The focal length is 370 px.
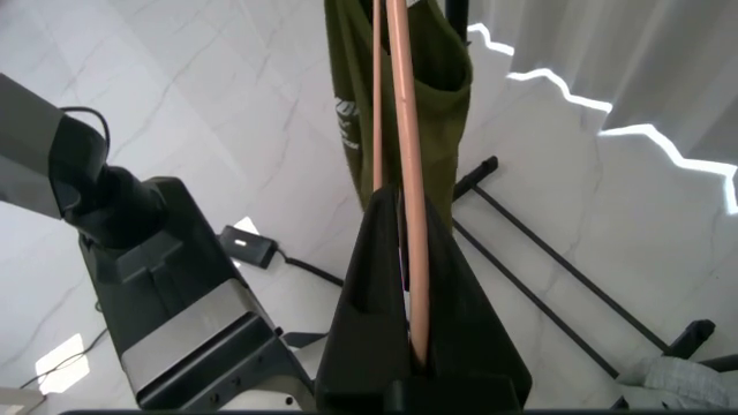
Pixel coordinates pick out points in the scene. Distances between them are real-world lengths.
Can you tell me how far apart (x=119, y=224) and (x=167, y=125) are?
57.26 inches

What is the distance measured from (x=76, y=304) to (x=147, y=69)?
125.1 cm

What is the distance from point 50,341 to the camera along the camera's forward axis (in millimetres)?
1273

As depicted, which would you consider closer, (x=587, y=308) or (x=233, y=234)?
(x=587, y=308)

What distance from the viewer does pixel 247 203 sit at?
55.76 inches

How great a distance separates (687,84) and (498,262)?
741 millimetres

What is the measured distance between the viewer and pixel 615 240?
1.11 m

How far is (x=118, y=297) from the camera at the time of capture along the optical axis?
44.5 cm

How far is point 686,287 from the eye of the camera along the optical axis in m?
1.01

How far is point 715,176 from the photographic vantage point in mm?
1131

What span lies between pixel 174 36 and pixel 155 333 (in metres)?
2.15

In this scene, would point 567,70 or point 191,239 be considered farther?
point 567,70

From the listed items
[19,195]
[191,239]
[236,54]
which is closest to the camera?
[19,195]

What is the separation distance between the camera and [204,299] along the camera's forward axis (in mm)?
432

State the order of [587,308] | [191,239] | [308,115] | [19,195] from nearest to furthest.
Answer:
[19,195], [191,239], [587,308], [308,115]

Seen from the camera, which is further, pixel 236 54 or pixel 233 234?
pixel 236 54

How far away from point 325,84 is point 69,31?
1849mm

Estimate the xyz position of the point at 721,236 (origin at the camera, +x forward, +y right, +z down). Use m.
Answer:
(1.056, 1.025, 0.086)

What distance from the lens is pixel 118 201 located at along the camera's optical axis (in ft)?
1.42

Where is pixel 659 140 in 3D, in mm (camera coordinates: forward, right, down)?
(1218, 972, -224)

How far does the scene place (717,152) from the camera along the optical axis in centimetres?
108.9

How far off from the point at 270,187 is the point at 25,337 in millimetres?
1008

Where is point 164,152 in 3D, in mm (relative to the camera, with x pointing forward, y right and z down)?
(1615, -884, -239)
